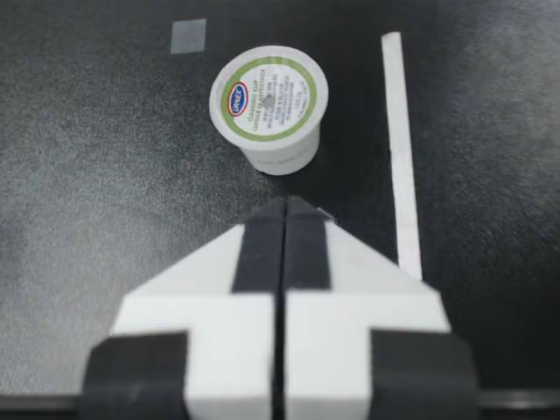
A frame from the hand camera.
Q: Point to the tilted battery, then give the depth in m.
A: I don't see the tilted battery anywhere in the frame.
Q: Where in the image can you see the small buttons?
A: The camera can't see the small buttons from here.
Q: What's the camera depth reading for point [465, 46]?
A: Approximately 0.271 m
